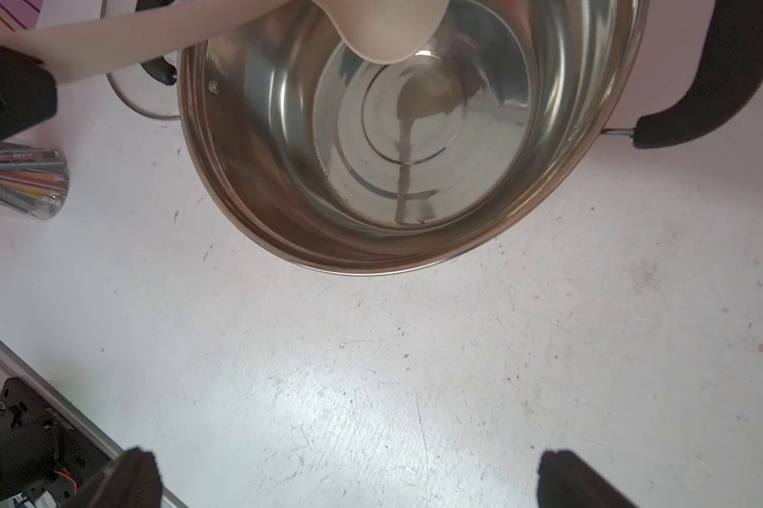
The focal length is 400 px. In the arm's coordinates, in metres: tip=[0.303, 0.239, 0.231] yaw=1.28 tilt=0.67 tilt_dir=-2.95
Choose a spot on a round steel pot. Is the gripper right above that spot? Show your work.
Round steel pot: pixel (368, 167)
Spot straight below the gripper: (457, 354)
Error right in the picture ≈ -0.070 m
Error up in the picture ≈ 0.144 m
Picture right, in the arm's axes = (cos(yaw), sin(yaw)) = (cos(1.28), sin(1.28)) = (0.287, 0.958)
Picture up, in the arm's axes = (-sin(yaw), cos(yaw)) = (-0.958, 0.287)
Move = error right · picture right + error up · picture up = -0.070 · (0.287, 0.958) + 0.144 · (-0.958, 0.287) = (-0.158, -0.026) m
Goal = tip + move = (0.303, 0.239) + (-0.158, -0.026) = (0.145, 0.213) m
Length of the move = √((-0.158)² + (-0.026)²) = 0.160 m
Lined up (within 0.02 m)? 0.160 ≥ 0.02, so no
